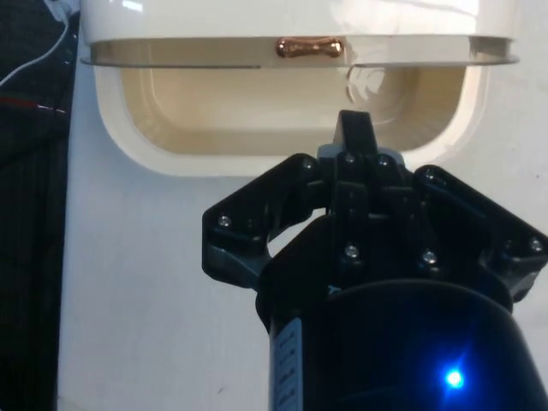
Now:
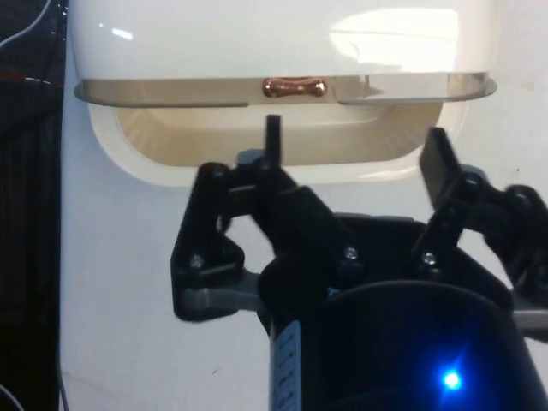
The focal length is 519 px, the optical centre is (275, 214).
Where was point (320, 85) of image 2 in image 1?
[336, 44]
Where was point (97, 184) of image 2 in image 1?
[103, 188]
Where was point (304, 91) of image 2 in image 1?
[319, 50]
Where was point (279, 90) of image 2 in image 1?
[293, 50]
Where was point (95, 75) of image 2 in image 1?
[102, 36]
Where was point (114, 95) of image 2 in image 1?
[121, 57]
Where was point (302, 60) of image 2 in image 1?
[318, 17]
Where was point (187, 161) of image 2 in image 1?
[196, 153]
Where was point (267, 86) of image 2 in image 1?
[281, 46]
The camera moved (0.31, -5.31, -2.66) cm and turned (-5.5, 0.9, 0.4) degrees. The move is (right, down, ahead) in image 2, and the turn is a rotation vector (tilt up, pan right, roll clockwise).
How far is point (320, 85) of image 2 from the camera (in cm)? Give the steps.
Same point in image 1: (336, 44)
Lens distortion: small
Corrected for the turn = (336, 44) rotated by (5.5, -0.9, -0.4) degrees = (328, -13)
Shift in y = -13 − 85 = -98 px
Pixels from centre = -13 − 214 = -227 px
Depth = (focal length × move down − pixels from centre × move ahead) / shift = (519 × (-5.31) − (-227) × (-2.66)) / (-98) = (-2755.89 − 603.82) / (-98) = -3359.71 / (-98) = 34.3 cm
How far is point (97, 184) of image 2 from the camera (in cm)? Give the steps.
Same point in image 1: (103, 188)
Lens distortion: small
Corrected for the turn = (103, 188) rotated by (5.5, -0.9, -0.4) degrees = (92, 139)
Shift in y = 139 − 184 = -45 px
Pixels from centre = 139 − 214 = -75 px
Depth = (focal length × move down − pixels from centre × move ahead) / shift = (519 × (-5.31) − (-75) × (-2.66)) / (-45) = (-2755.89 − 199.5) / (-45) = -2955.39 / (-45) = 65.7 cm
